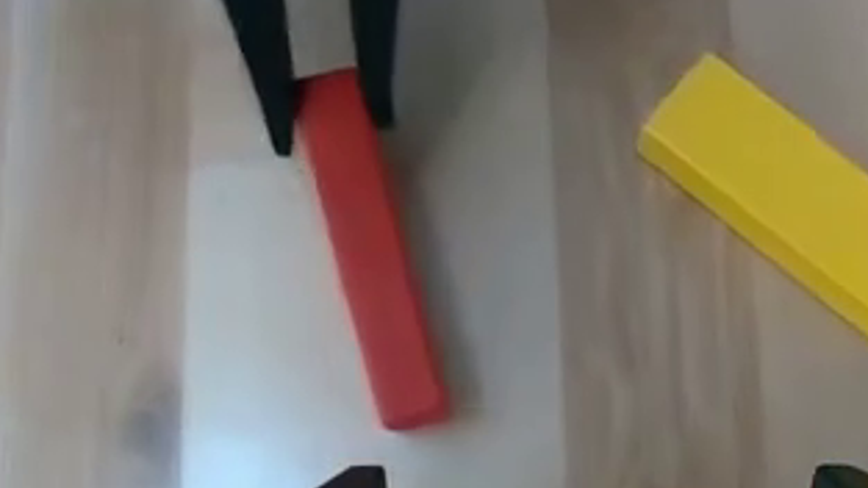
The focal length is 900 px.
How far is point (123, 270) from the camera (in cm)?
20.9
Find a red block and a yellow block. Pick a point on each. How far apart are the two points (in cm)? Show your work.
Red block: at (342, 134), depth ≈ 18.7 cm
Yellow block: at (747, 159), depth ≈ 20.2 cm
Offset across the image ≈ 8.8 cm
Depth offset = 20.2 - 18.7 = 1.5 cm
Total distance = √(offset across the image² + depth offset²) = √(8.8² + 1.5²) = 8.9 cm
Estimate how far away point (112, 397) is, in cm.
20.4
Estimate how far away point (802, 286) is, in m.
0.213
